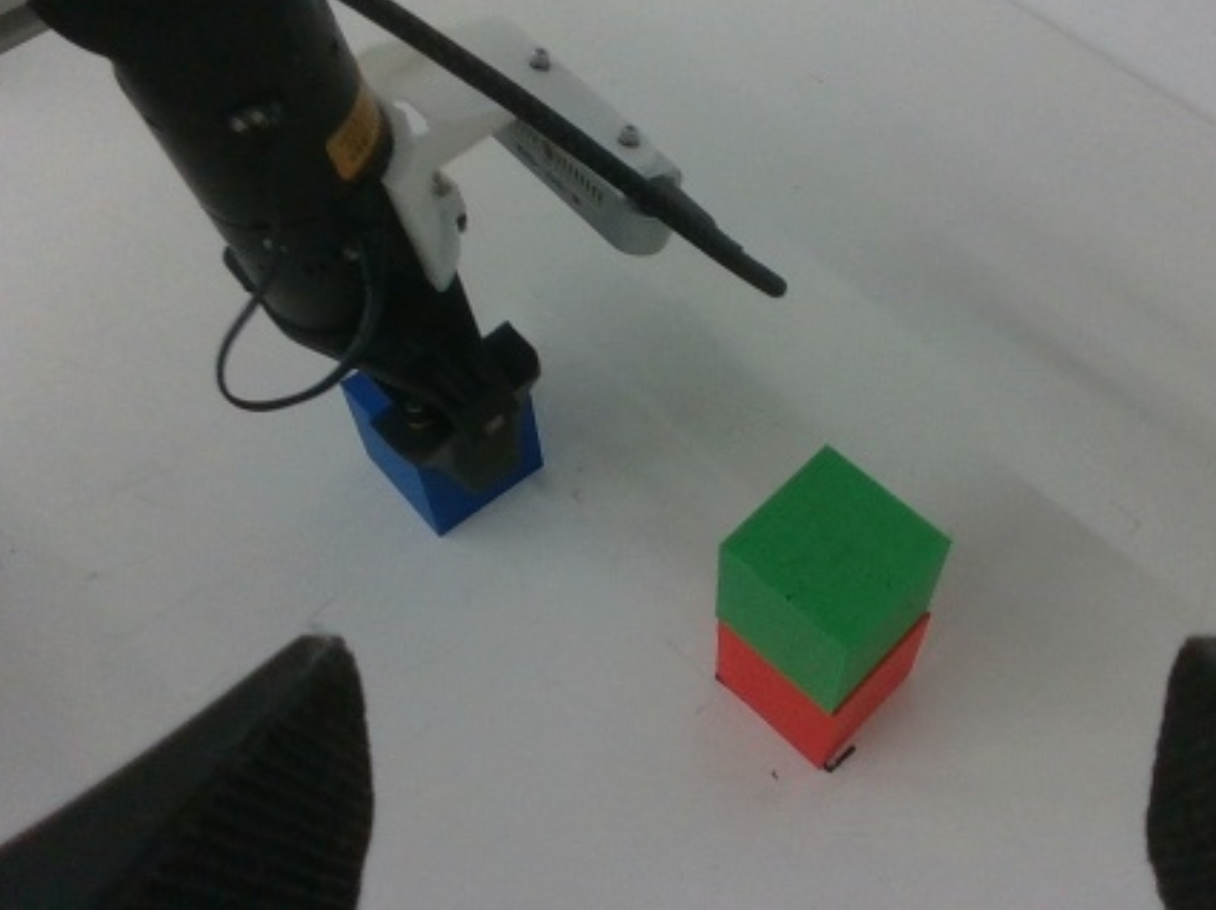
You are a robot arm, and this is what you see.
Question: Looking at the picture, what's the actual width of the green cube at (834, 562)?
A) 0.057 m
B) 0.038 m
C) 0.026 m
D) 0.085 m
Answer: A) 0.057 m

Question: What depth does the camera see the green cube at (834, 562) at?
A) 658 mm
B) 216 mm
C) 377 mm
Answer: C) 377 mm

